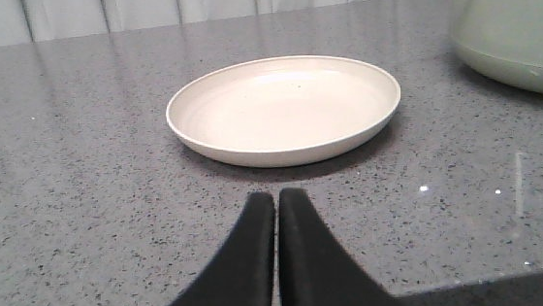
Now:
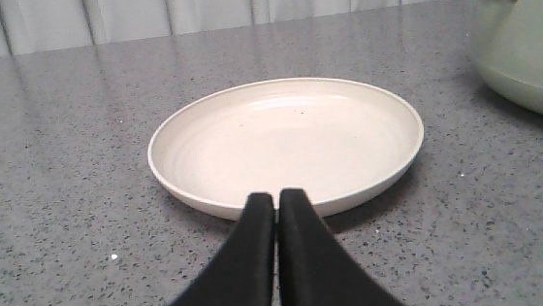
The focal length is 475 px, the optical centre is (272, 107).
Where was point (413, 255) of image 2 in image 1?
[386, 189]
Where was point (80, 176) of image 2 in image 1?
[107, 137]
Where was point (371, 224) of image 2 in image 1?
[353, 168]
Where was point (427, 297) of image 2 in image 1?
[394, 217]
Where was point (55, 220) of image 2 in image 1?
[88, 169]
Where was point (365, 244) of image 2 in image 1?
[347, 182]
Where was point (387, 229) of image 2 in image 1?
[366, 172]
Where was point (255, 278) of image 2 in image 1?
on the gripper
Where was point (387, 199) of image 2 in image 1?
[368, 151]
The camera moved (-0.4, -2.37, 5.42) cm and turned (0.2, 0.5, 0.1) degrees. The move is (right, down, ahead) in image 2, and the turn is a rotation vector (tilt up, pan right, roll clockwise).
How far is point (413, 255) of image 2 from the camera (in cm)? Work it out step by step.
Match in image 1: (386, 189)
Lens distortion: small
With the camera's turn undone = (386, 189) rotated by (-0.2, -0.5, -0.1) degrees = (382, 190)
Shift in y = 190 − 255 = -65 px
Pixels from centre = 190 − 107 = 83 px
Depth = (focal length × move down − pixels from centre × move ahead) / shift = (475 × (-2.37) − 83 × 5.42) / (-65) = (-1125.75 − 449.86) / (-65) = -1575.61 / (-65) = 24.2 cm
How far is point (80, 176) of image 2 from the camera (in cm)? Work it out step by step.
Match in image 1: (107, 137)
Lens distortion: small
With the camera's turn undone = (107, 137) rotated by (-0.2, -0.5, -0.1) degrees = (102, 139)
Shift in y = 139 − 176 = -37 px
Pixels from centre = 139 − 107 = 32 px
Depth = (focal length × move down − pixels from centre × move ahead) / shift = (475 × (-2.37) − 32 × 5.42) / (-37) = (-1125.75 − 173.44) / (-37) = -1299.19 / (-37) = 35.1 cm
